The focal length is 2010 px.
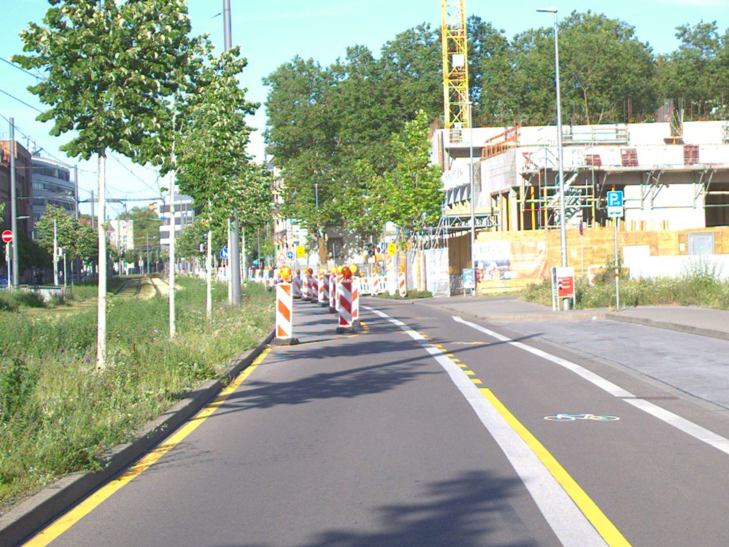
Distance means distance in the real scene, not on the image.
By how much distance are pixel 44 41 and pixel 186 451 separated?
371 inches

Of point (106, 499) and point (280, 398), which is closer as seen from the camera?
point (106, 499)

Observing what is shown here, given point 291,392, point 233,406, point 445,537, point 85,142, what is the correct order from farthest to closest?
point 85,142, point 291,392, point 233,406, point 445,537

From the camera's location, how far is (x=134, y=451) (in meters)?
15.4

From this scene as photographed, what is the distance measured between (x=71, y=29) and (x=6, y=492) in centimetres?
1371

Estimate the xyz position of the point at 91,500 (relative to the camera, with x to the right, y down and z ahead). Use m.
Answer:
(-1.77, 1.46, 13.09)

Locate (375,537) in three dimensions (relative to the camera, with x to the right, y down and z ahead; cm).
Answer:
(6, 148, 1130)

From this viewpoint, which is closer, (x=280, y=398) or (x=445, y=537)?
(x=445, y=537)

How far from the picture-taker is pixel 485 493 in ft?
44.3

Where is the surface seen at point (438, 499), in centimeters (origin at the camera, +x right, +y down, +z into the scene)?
(49, 147, 1313)

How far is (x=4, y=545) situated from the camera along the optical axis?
1045cm

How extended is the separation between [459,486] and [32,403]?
3.83 metres

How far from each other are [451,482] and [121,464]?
7.89ft

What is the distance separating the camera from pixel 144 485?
14109 millimetres

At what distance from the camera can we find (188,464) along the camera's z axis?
51.2ft

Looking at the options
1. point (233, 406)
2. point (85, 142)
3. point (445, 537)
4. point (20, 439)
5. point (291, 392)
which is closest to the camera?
point (445, 537)

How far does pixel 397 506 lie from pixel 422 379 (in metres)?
13.6

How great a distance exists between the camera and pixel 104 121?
2576 centimetres

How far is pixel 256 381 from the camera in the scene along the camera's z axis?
2620 centimetres

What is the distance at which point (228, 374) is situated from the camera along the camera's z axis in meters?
25.4

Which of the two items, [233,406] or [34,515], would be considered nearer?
[34,515]

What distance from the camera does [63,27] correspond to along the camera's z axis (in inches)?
988

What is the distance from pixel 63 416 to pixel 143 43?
11701 mm
